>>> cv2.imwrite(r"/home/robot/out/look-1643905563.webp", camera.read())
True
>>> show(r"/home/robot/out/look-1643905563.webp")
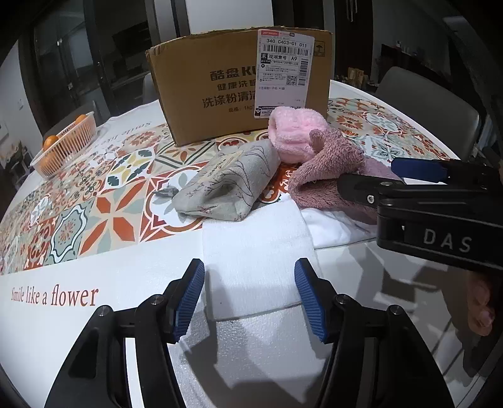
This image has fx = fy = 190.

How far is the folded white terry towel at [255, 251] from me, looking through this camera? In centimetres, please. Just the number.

13.7

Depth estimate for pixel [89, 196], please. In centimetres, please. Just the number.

20.9

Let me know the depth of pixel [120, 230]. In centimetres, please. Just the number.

16.1

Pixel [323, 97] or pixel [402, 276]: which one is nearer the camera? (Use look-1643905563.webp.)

pixel [402, 276]

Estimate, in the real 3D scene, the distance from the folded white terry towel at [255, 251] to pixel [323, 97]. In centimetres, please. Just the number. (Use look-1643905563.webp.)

23.8

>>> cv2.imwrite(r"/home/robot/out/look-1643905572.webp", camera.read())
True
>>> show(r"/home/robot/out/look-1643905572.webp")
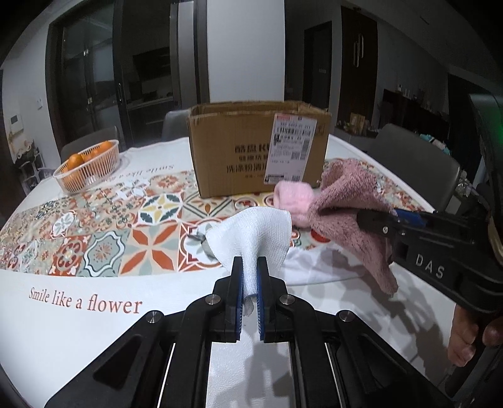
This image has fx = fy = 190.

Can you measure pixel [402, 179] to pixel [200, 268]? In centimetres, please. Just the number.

59.5

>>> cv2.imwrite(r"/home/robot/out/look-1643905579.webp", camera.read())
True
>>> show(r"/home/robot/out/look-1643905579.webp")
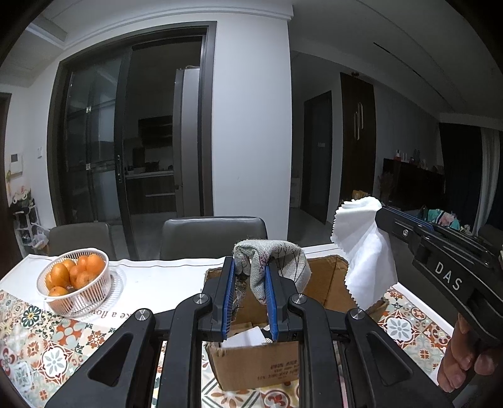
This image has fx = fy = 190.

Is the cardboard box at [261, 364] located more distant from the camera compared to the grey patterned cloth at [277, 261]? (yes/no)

Yes.

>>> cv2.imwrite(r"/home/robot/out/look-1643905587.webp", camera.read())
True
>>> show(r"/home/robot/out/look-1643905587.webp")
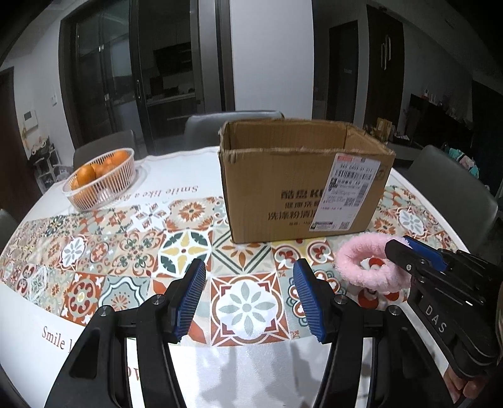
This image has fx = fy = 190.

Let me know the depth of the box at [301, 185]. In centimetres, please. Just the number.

22.3

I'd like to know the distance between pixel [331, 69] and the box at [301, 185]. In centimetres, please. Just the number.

361.5

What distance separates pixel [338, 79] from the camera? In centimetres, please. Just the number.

237.3

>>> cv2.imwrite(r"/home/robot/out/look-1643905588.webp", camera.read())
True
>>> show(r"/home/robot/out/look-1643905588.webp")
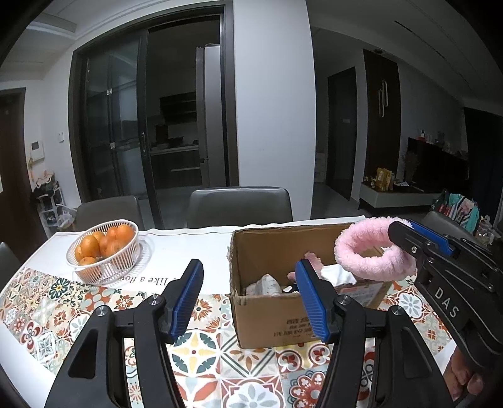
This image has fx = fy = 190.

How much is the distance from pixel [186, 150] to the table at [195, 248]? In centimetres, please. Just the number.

290.8

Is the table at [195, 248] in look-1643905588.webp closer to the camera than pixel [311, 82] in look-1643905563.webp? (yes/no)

No.

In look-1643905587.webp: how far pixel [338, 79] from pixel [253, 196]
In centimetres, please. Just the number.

339.4

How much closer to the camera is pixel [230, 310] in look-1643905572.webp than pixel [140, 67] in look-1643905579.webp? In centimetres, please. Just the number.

164.1

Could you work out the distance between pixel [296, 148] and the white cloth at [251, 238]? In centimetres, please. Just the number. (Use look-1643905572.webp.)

22.3

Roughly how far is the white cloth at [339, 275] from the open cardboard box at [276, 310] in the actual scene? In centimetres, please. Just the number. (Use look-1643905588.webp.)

14.8

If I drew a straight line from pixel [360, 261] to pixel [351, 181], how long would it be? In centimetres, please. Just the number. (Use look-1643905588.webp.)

292.8

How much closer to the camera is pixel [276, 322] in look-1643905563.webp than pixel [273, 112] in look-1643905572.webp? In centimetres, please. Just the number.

15.5

